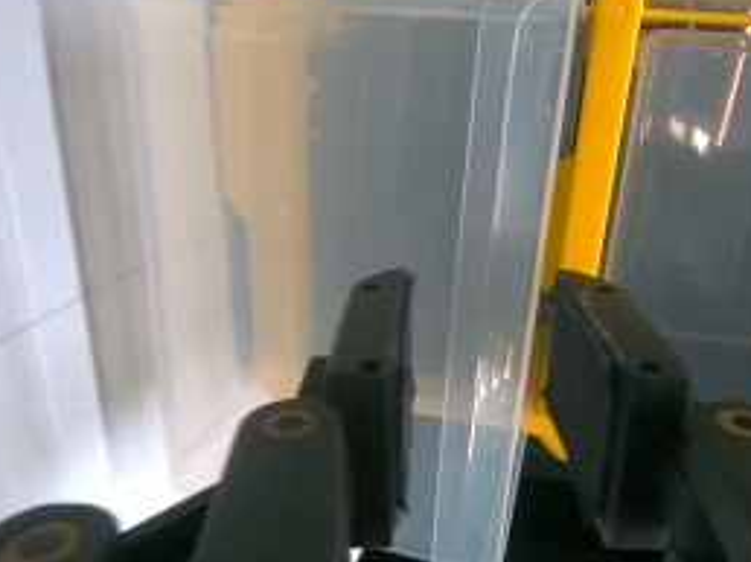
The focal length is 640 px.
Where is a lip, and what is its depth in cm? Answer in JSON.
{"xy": [499, 321], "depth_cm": 10.0}
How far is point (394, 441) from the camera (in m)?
0.081
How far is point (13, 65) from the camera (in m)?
0.123
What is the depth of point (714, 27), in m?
0.179
